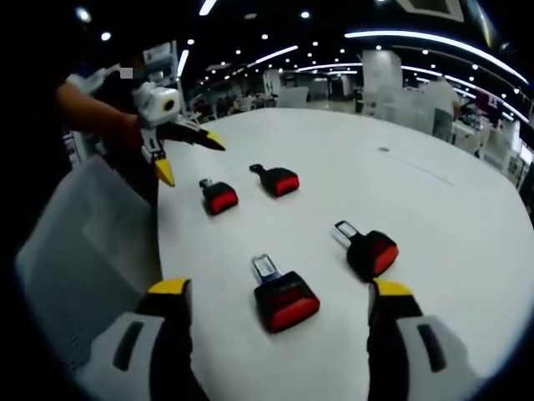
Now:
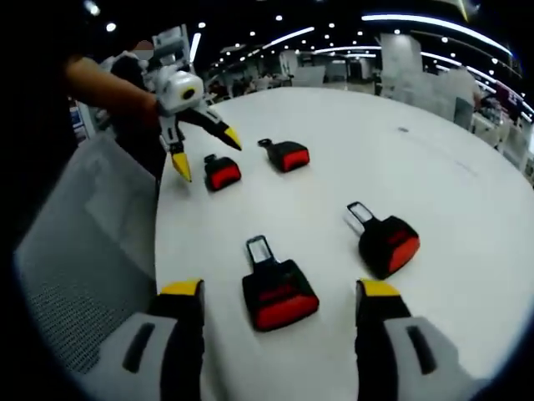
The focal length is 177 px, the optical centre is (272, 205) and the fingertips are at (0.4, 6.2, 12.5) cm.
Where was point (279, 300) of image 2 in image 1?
[286, 304]
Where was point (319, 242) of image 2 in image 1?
[313, 256]
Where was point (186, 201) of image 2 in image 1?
[187, 226]
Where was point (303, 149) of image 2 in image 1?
[293, 175]
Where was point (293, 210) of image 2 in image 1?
[288, 231]
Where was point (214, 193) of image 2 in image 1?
[213, 217]
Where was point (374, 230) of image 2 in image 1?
[359, 243]
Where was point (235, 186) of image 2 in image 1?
[233, 210]
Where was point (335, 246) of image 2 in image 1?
[326, 258]
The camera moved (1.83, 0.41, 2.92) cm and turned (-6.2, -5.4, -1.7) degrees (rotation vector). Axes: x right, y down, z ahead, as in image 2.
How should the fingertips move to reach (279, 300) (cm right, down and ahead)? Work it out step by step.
In image 1: (286, 304)
Lens distortion: too large to triangulate
Depth ≈ 10.6 cm
Right of the camera ≈ 0.4 cm
Down from the camera ≈ 6.4 cm
Offset = (right, down, depth) - fingertips = (0.4, 6.4, 10.6) - (0.4, 6.2, 12.5) = (0.0, 0.2, -1.9) cm
Between the fingers? yes
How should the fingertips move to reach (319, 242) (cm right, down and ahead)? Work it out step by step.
In image 1: (313, 256)
Lens distortion: small
Corrected for the turn = (313, 256) rotated by (6.2, 5.4, 1.7) degrees = (328, 238)
Disparity in x = 328 - 319 = 9 px, too small to triangulate
Depth ≈ 16.5 cm
Right of the camera ≈ 4.6 cm
Down from the camera ≈ 3.6 cm
Offset = (right, down, depth) - fingertips = (4.6, 3.6, 16.5) - (0.4, 6.2, 12.5) = (4.2, -2.6, 4.0) cm
Between the fingers? no
